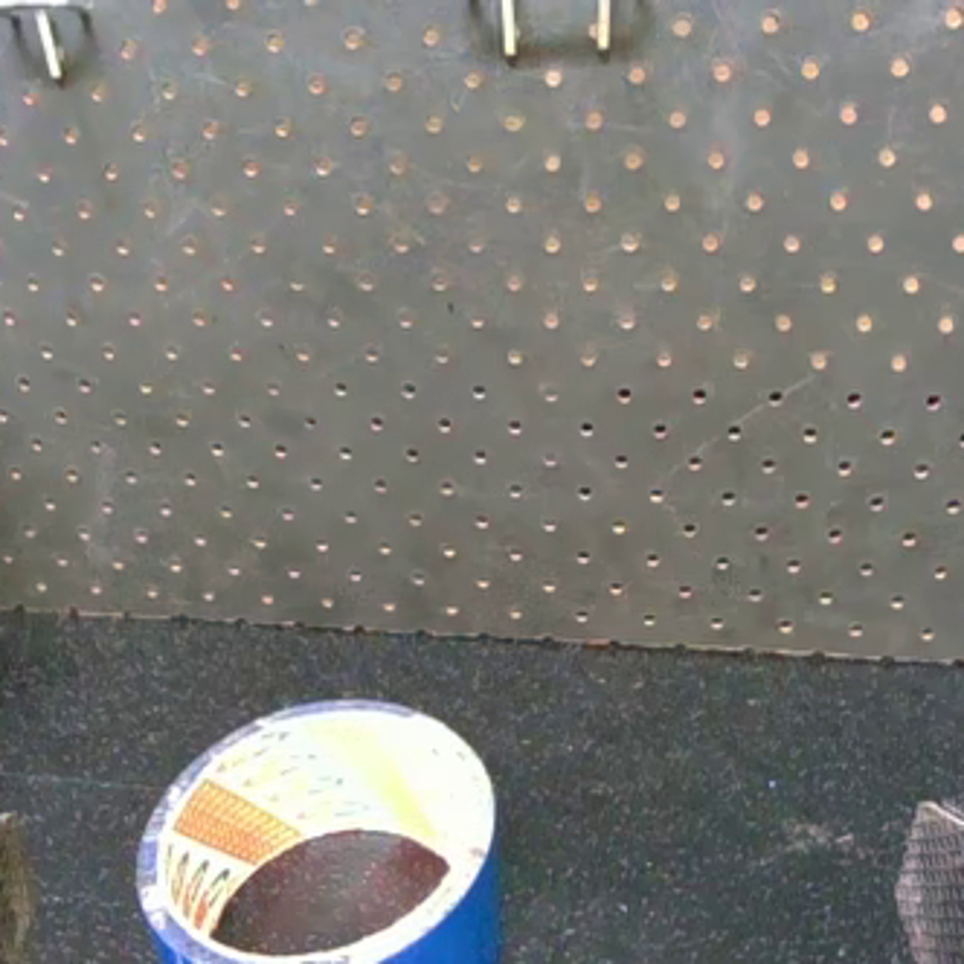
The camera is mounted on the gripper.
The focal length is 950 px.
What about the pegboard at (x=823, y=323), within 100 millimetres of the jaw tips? No.
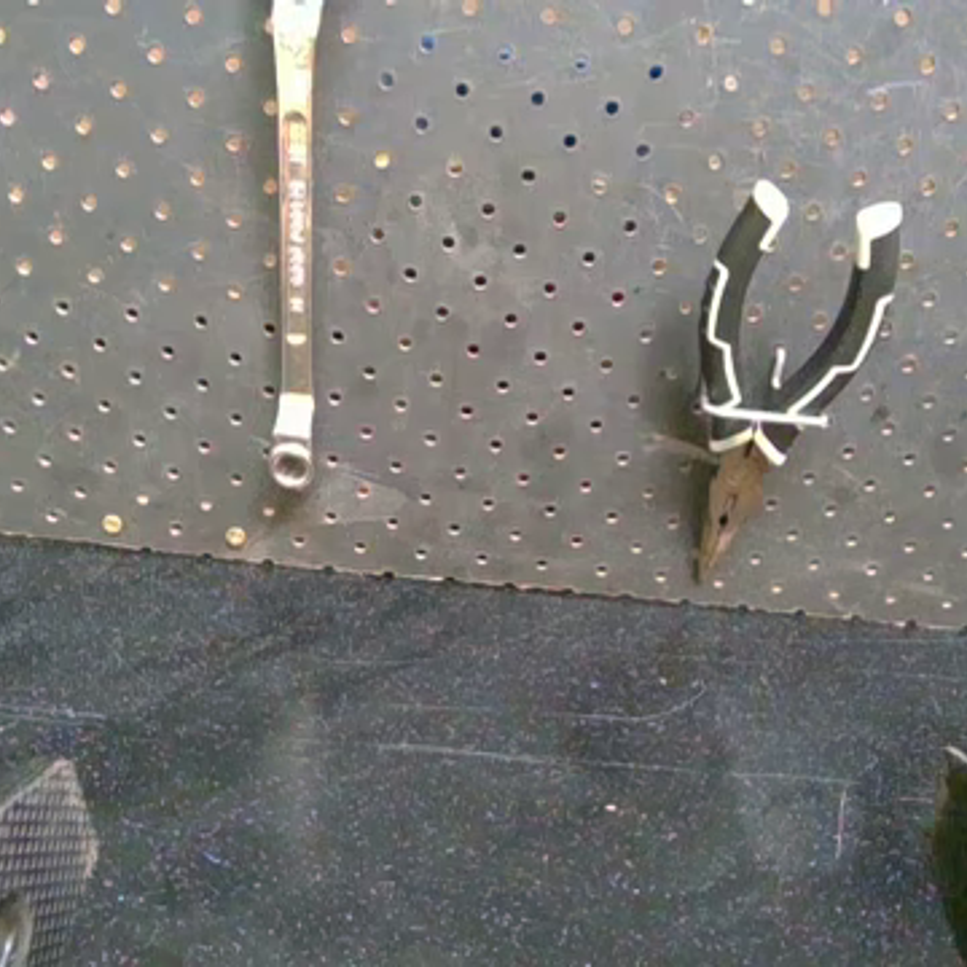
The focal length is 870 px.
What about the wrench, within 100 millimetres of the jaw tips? No.
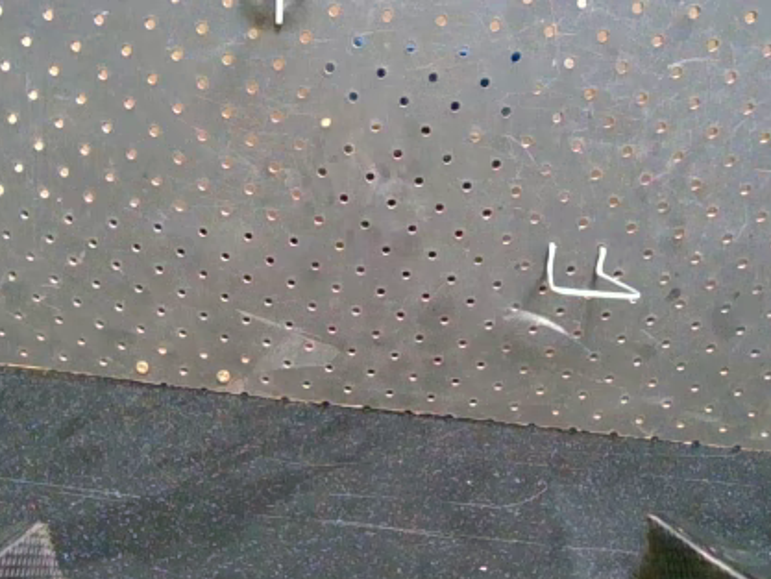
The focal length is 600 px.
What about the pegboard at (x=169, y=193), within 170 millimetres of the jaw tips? No.
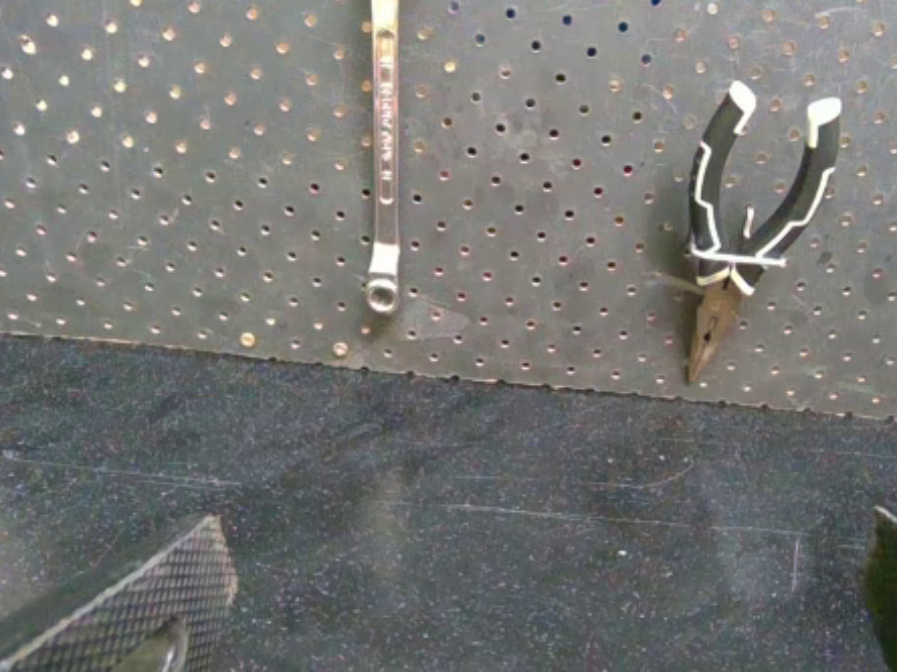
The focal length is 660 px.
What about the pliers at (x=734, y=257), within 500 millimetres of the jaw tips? Yes.
